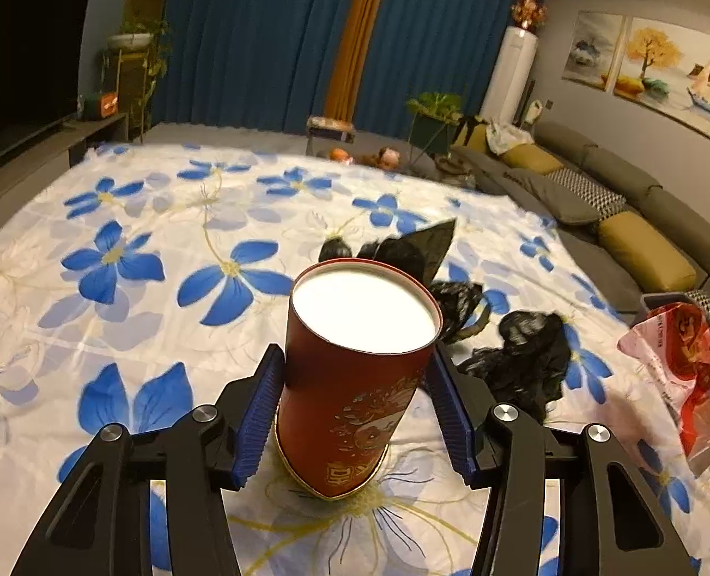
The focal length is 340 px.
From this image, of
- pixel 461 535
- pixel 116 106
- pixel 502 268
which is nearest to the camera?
pixel 461 535

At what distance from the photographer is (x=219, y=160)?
1.392ft

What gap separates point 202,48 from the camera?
2158mm

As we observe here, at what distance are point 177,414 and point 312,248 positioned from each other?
0.194 metres

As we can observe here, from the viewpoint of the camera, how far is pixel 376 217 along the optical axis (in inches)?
15.25

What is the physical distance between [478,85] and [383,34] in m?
1.093

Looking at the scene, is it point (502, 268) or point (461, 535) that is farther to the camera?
point (502, 268)

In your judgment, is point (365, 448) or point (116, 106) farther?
point (116, 106)

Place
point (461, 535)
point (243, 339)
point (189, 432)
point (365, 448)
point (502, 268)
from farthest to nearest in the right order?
point (502, 268) → point (243, 339) → point (461, 535) → point (365, 448) → point (189, 432)

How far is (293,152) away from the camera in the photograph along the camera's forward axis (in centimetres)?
244.0

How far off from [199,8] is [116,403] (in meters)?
3.309

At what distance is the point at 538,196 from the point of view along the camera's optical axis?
1.681m

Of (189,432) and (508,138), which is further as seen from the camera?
(508,138)

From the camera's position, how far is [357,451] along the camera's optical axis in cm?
10.6

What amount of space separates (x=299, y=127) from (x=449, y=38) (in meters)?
1.725

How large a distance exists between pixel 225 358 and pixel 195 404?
38mm

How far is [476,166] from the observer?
2038 mm

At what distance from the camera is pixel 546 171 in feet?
6.460

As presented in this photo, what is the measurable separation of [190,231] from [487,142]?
8.794 ft

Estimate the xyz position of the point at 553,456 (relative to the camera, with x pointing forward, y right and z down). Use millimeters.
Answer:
(61, 47, 41)

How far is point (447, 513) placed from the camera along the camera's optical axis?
0.142m

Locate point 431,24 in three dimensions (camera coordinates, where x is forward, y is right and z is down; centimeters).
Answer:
(231.8, 71.7, -244.7)

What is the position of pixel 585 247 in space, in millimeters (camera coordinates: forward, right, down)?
(1329, 1125, -179)
